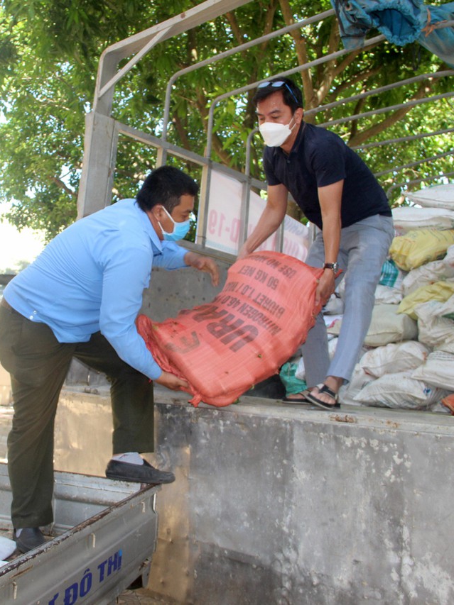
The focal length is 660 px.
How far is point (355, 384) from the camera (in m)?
4.152
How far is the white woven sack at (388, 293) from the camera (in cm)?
483.6
